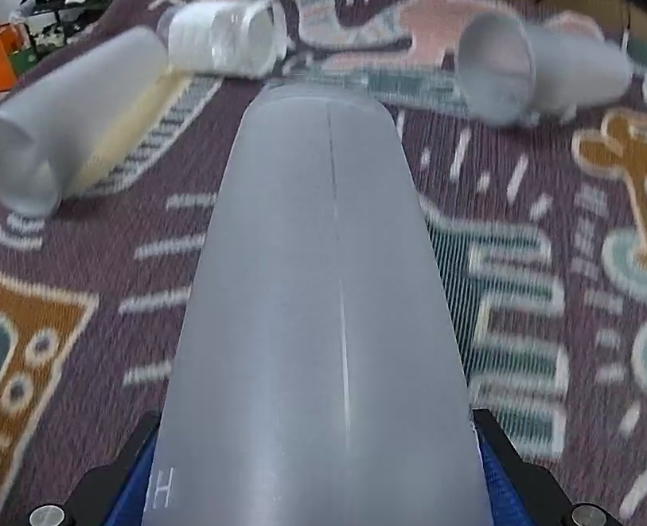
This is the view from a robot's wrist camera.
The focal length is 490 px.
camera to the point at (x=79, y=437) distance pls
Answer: Around 201 millimeters
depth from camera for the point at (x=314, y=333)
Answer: Around 96 millimeters
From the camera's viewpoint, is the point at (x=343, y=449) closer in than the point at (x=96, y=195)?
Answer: Yes
